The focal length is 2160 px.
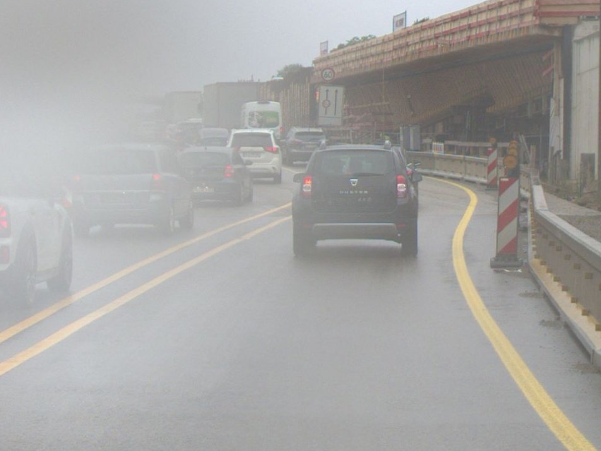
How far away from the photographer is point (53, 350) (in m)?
17.1

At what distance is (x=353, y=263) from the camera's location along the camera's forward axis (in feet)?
95.8

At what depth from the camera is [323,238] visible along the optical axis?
3038 centimetres

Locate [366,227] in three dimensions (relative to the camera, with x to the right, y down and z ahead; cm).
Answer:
(92, 2, 3026)

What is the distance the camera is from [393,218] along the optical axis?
29360mm

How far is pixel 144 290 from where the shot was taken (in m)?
23.8

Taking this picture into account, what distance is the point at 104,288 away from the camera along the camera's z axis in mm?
24456

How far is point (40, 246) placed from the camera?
20.7 m

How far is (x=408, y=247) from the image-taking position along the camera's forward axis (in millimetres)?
29213

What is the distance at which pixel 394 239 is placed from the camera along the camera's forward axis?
3116 cm
